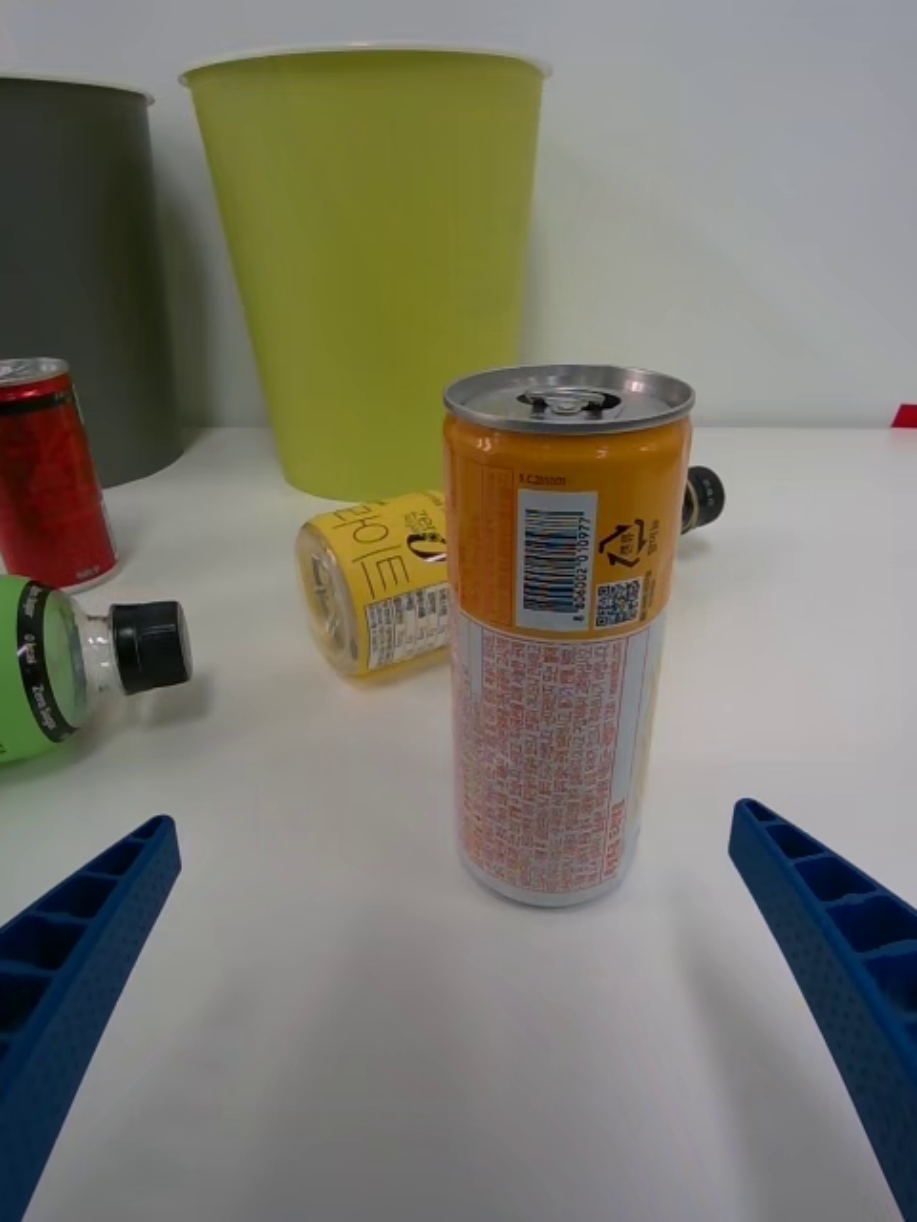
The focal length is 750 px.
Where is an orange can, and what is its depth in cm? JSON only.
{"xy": [564, 520], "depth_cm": 14.3}
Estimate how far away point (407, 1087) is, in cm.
16.4
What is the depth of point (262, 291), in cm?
41.9
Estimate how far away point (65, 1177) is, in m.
0.15
